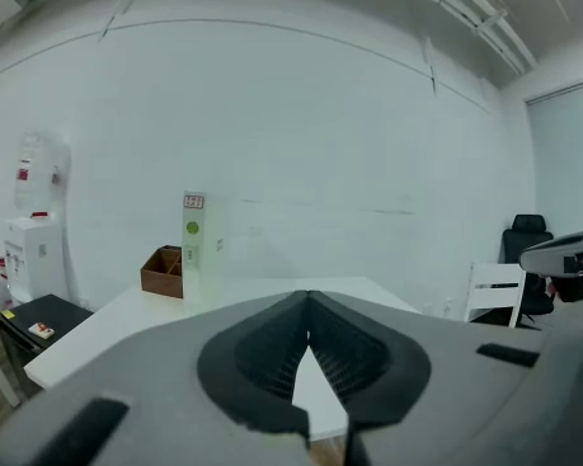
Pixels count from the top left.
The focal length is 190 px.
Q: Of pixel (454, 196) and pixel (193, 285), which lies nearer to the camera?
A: pixel (193, 285)
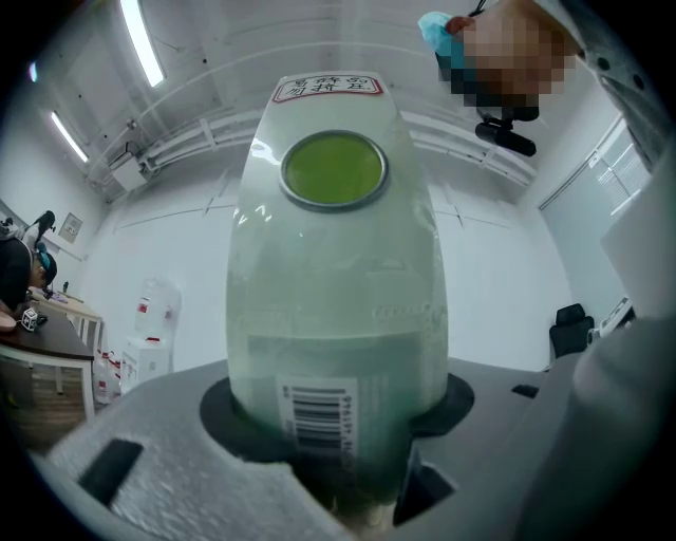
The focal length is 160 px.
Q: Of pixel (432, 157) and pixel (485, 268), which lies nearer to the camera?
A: pixel (485, 268)
